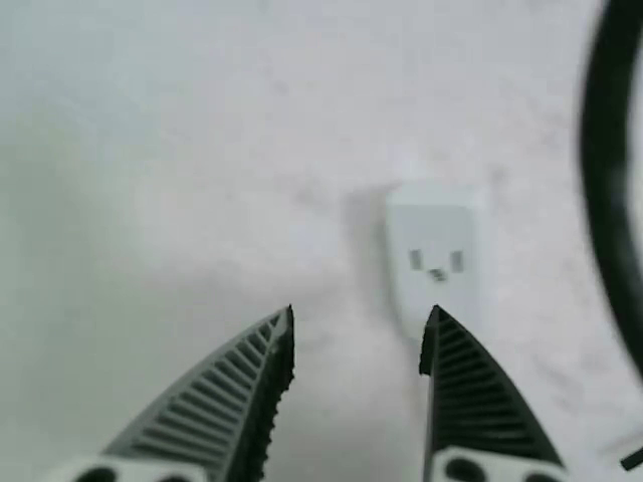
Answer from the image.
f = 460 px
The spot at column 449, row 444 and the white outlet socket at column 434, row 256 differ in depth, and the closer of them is the spot at column 449, row 444.
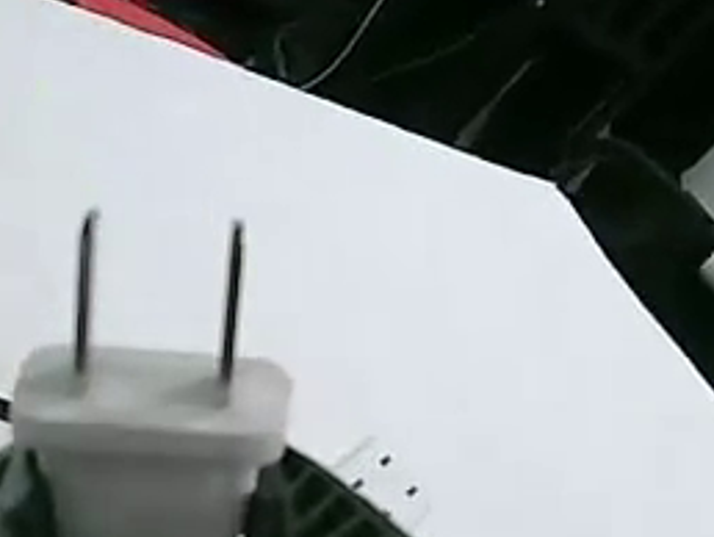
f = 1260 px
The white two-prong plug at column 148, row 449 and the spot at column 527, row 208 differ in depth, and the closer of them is the white two-prong plug at column 148, row 449.
